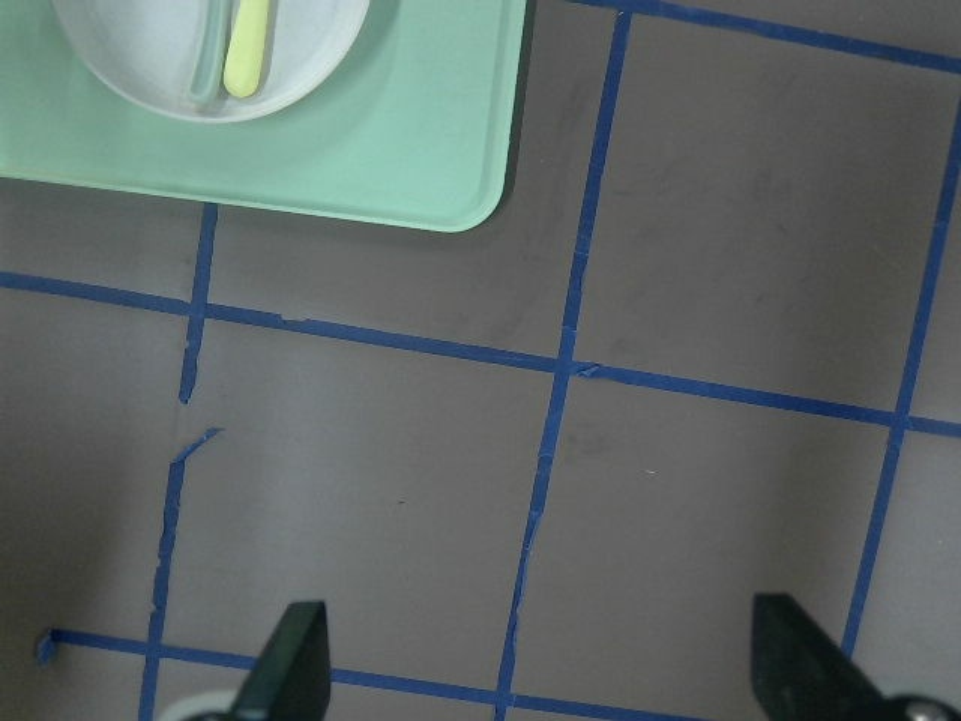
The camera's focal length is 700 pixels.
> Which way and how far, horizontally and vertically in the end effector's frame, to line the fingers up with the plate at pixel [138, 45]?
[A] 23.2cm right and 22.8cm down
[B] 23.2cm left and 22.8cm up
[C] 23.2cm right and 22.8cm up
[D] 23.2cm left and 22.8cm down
B
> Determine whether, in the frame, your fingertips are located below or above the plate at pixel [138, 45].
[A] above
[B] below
B
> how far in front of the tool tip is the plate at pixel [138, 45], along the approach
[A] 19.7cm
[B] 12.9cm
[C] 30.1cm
C
